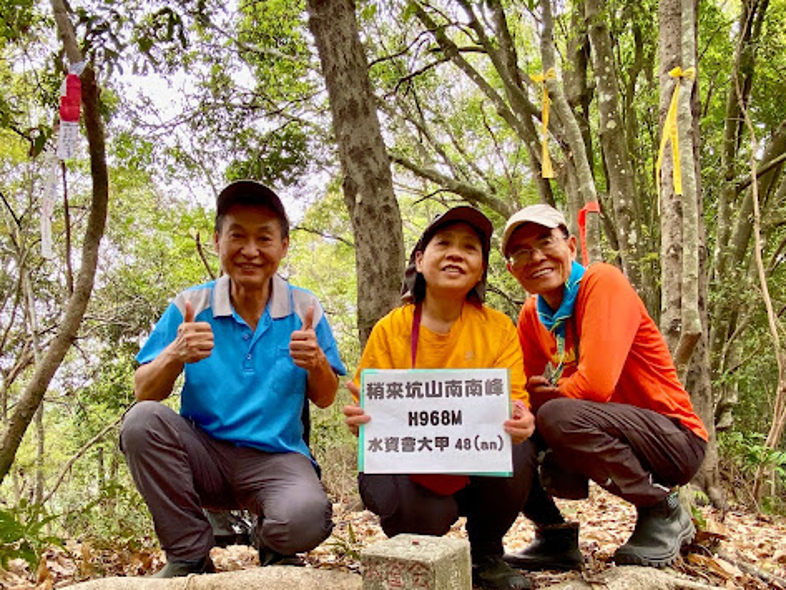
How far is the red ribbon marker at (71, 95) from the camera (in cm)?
324.6
